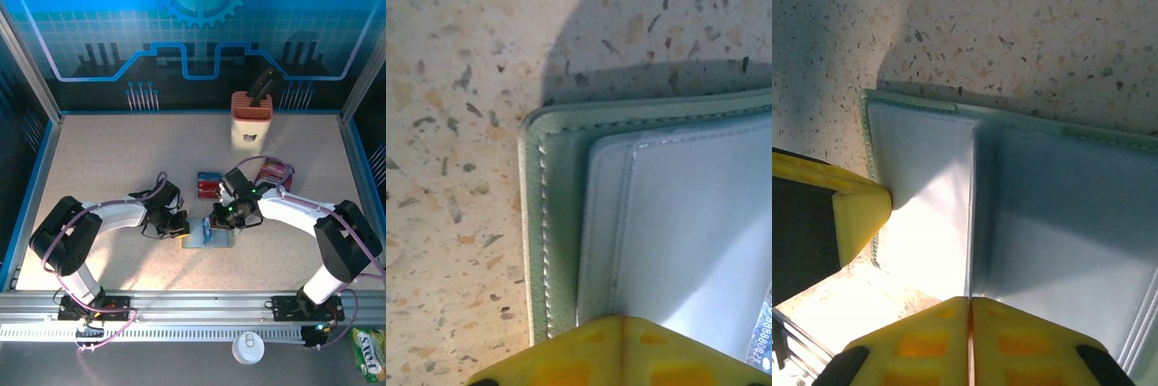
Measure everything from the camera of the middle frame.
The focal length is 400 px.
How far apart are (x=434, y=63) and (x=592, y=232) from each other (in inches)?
1.56

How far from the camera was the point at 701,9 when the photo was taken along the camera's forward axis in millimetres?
75

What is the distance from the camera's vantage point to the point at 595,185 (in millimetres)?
73

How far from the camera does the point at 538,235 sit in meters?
0.076

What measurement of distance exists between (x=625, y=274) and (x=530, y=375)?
0.093 feet

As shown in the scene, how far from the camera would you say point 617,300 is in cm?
8.7

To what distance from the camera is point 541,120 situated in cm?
6.7

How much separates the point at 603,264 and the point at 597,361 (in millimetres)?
19

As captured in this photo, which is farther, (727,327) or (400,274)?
(727,327)

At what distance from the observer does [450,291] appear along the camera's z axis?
0.247 ft

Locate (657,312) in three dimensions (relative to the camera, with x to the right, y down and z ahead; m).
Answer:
(0.019, 0.028, 0.093)

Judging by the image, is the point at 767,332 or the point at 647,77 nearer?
the point at 647,77

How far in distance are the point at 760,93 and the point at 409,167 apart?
0.236 feet

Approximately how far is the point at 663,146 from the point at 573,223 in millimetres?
23

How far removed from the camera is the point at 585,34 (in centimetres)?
6.7

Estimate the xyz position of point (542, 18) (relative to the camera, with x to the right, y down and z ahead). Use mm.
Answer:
(-6, -27, 63)

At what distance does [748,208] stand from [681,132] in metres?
0.031

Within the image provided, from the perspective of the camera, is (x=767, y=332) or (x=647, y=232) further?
(x=767, y=332)

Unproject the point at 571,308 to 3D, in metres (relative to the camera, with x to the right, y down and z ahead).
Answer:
(-0.002, 0.025, 0.086)

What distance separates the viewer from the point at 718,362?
6.7 centimetres

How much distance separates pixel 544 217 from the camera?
2.97 inches
